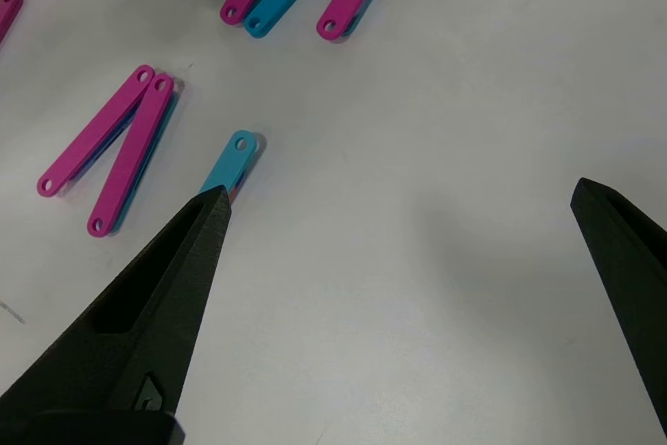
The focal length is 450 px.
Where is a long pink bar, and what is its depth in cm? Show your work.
Position in the image: (97, 132)
Opposite edges: (42, 195), (152, 69)
Apparent size = √((152 − 42)² + (195 − 69)²) = 167 px
True size ≈ 12.9 cm
Depth = focal length × true size / apparent size = 450 × 12.9 / 167 = 34.8 cm
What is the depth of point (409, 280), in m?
0.263
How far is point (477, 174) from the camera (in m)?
0.267
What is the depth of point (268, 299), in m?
0.284
